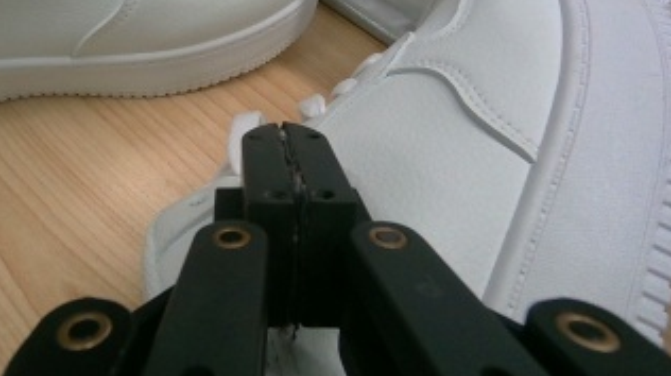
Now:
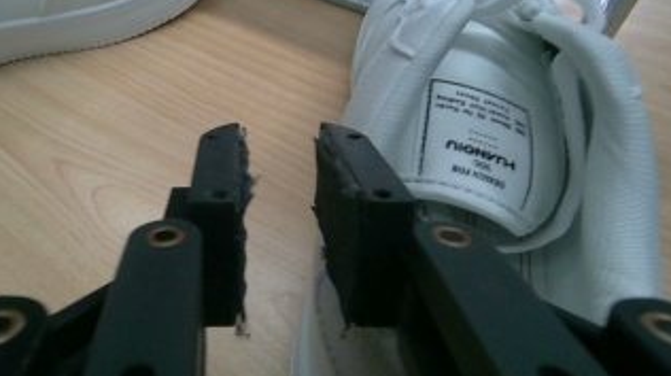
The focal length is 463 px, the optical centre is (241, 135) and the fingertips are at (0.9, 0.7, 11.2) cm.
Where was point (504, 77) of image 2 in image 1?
out of view
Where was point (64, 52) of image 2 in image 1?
[96, 96]
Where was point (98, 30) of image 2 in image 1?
[149, 79]
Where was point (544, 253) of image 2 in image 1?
out of view
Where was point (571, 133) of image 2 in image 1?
out of view
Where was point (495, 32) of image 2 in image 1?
out of view
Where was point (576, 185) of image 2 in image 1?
out of view
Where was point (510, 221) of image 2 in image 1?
out of view
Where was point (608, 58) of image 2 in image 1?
out of view
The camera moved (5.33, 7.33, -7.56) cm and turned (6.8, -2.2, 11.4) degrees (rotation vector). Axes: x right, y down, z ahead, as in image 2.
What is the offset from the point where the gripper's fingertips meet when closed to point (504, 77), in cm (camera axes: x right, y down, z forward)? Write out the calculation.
Match in image 1: out of view, so can't triangulate
Depth ~ 13.7 cm
Right of the camera = (x - centre x) * depth / focal length = (504 - 241) * 13.7 / 463 = 7.8 cm
Down from the camera = (y - centre y) * depth / focal length = (77 - 135) * 13.7 / 463 = -1.7 cm
From the fingertips = (right, down, depth) - fingertips = (7.8, -1.7, 13.7) - (0.9, 0.7, 11.2) = (6.9, -2.4, 2.5) cm
If I closed now, would that point be between the fingertips? no
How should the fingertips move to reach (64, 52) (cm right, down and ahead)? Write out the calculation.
Match in image 1: (96, 96)
Lens distortion: small
With the camera's turn undone = (96, 96) rotated by (-6.8, 2.2, -11.4) degrees = (116, 178)
Parallax in y = 178 - 52 = 126 px
Pixels from centre = 178 - 135 = 43 px
Depth = (focal length * move down - pixels from centre * move ahead) / parallax = (463 * 7.33 - 43 * (-7.56)) / 126 = (3393.79 - (-325.08)) / 126 = 3718.87 / 126 = 29.5 cm
Right of the camera = (x - centre x) * depth / focal length = (64 - 241) * 29.5 / 463 = -11.3 cm
Down from the camera = (y - centre y) * depth / focal length = (52 - 135) * 29.5 / 463 = -5.3 cm
From the fingertips = (right, down, depth) - fingertips = (-11.3, -5.3, 29.5) - (0.9, 0.7, 11.2) = (-12.2, -6.0, 18.3) cm
If I closed now, would that point be between the fingertips? no
